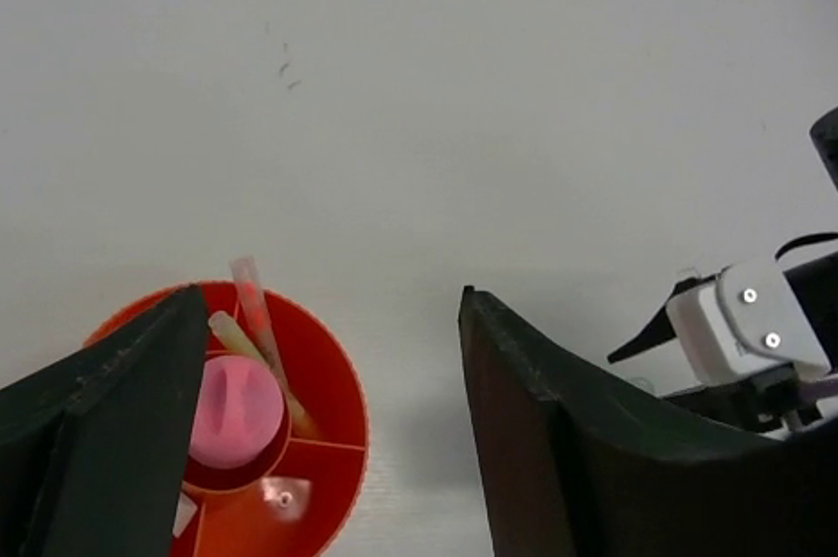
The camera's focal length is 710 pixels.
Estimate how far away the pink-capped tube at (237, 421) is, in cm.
27.6
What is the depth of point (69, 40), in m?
0.504
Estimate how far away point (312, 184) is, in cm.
50.4
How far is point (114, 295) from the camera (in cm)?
43.3
